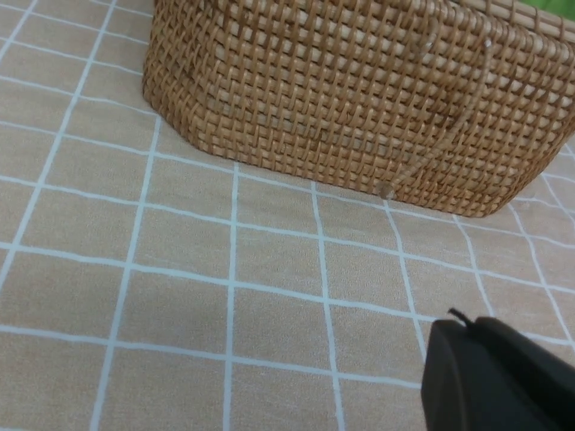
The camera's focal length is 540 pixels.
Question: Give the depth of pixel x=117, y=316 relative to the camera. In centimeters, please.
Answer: Roughly 22.2cm.

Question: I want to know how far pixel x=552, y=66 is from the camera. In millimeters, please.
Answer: The depth is 272mm.

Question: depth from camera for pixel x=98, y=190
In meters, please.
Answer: Around 0.269m.

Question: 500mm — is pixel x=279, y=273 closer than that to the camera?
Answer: Yes.

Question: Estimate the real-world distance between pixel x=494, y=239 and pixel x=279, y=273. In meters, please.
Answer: Estimated: 0.161m.

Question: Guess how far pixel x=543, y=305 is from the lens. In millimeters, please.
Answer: It's about 325mm away.

